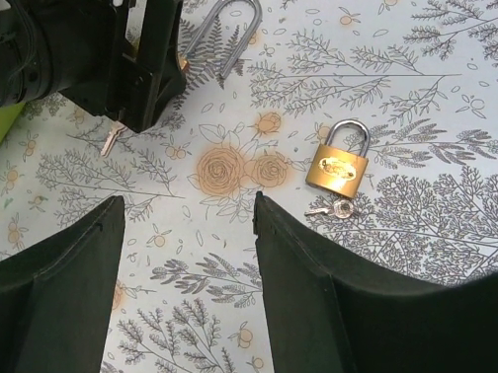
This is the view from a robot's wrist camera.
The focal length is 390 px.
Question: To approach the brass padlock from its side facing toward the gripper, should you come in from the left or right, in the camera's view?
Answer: Left

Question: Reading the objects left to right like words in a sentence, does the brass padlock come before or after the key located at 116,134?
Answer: After

